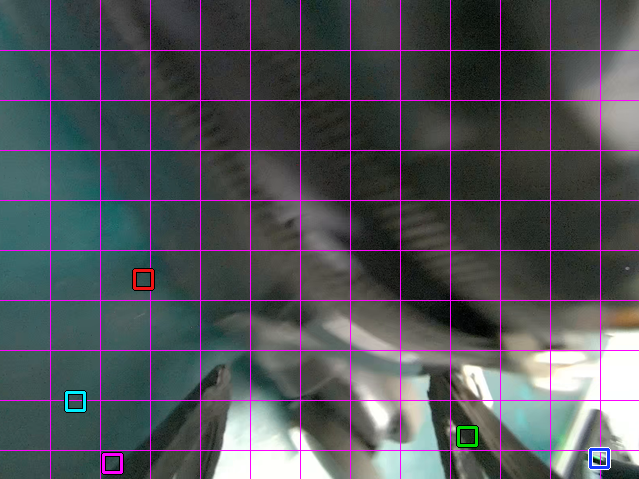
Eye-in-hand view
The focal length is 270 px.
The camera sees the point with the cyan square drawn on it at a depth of 4.8 inches.
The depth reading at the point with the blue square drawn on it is 11.9 inches.
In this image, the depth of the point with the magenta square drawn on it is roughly 4.8 inches.
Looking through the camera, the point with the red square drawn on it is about 5.8 inches away.
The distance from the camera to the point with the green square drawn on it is 2.9 inches.
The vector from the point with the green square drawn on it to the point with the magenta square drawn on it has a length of 5.8 inches.
